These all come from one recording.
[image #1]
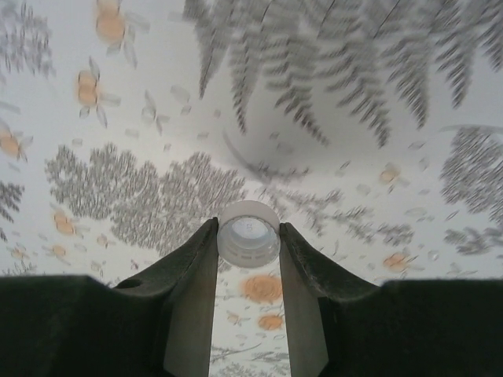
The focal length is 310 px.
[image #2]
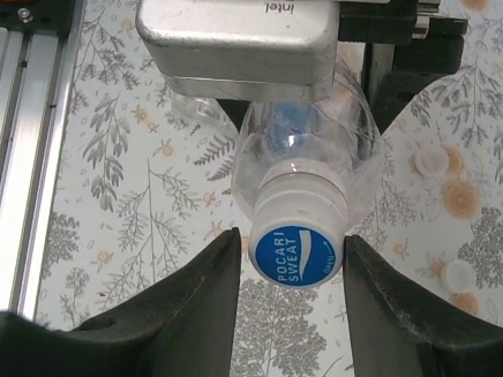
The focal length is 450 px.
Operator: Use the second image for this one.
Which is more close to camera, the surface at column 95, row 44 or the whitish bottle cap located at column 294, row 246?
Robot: whitish bottle cap located at column 294, row 246
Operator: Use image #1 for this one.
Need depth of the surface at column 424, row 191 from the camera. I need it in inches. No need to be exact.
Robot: 7
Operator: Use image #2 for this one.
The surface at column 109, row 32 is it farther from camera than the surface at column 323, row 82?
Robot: Yes.
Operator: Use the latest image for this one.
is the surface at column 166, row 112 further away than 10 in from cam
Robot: Yes.
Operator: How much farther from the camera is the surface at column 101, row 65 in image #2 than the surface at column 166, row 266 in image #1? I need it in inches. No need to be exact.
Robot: 14
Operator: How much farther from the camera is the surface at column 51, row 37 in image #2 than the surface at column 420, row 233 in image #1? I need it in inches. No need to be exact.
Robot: 10
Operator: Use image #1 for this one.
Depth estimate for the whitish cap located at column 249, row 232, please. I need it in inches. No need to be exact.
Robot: 6
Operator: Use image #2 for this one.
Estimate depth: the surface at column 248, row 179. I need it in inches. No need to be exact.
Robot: 7
